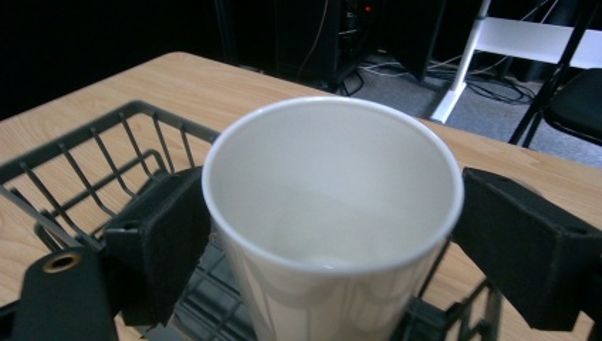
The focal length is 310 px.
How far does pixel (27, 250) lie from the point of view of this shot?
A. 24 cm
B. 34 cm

A. 24 cm

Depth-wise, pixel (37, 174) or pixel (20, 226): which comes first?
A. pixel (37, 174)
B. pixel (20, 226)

B. pixel (20, 226)

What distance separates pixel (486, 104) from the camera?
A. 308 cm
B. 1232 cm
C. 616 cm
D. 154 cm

D. 154 cm

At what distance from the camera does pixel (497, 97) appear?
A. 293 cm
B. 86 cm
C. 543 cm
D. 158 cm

D. 158 cm

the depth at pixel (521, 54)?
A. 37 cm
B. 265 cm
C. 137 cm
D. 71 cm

C. 137 cm

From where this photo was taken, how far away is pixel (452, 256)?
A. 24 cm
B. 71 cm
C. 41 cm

A. 24 cm

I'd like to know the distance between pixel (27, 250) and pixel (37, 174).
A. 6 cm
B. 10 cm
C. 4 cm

B. 10 cm

